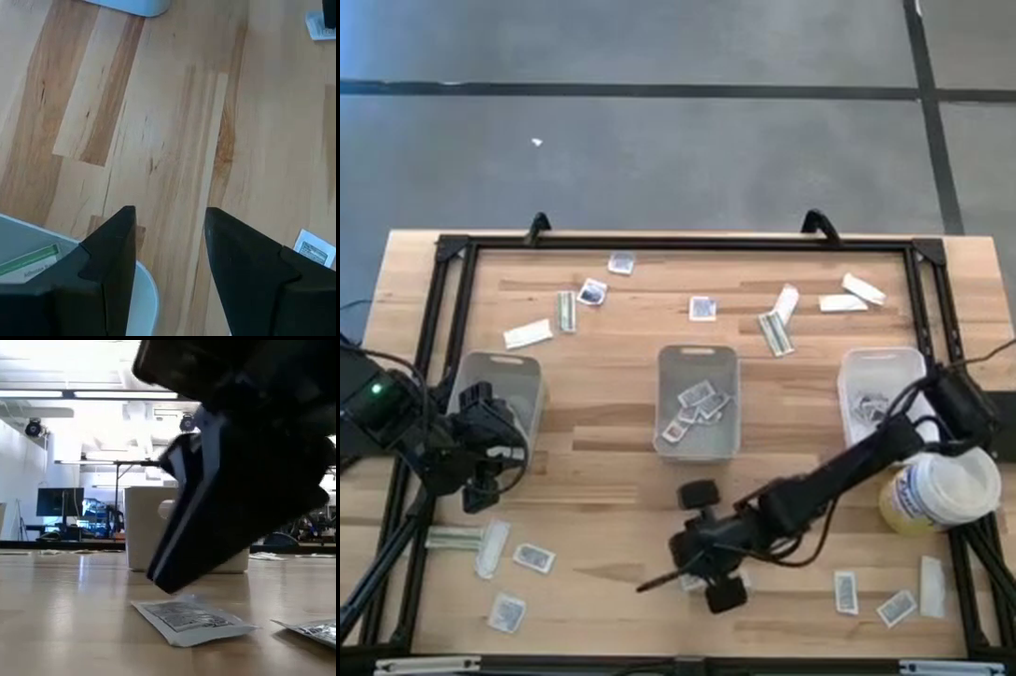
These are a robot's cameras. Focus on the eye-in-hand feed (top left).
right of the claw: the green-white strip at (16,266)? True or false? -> false
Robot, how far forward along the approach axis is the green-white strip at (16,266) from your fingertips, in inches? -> 3.2 inches
